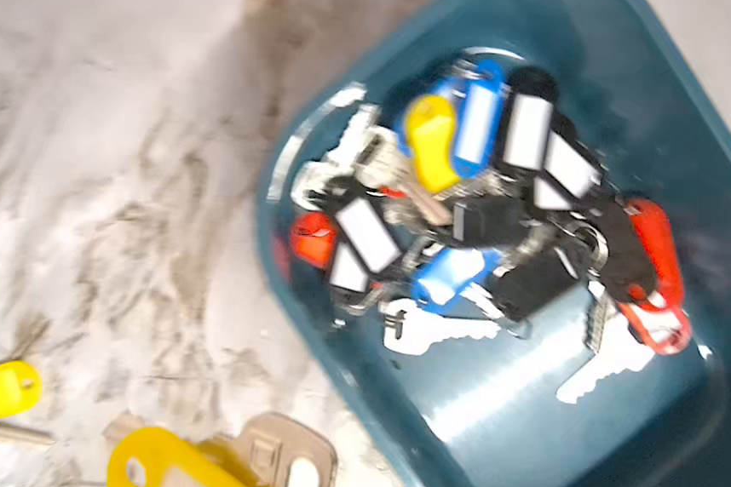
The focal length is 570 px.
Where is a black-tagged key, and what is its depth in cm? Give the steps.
Position in the image: (488, 218)
Endpoints: (451, 222), (532, 222)
Size in pixels = 532 - 451 = 81 px
Actual size ≈ 3.9 cm
Distance = focal length × actual size / size in pixels = 570 × 3.9 / 81 = 27.4 cm
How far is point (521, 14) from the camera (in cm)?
23.3
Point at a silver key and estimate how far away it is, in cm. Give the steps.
Position in the image: (414, 328)
Endpoints: (385, 326), (499, 326)
Size in pixels = 499 - 385 = 114 px
Actual size ≈ 5.5 cm
Distance = focal length × actual size / size in pixels = 570 × 5.5 / 114 = 27.5 cm
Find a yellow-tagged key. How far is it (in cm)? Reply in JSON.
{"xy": [431, 118], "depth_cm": 24.5}
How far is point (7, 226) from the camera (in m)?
0.261
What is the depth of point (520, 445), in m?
0.280
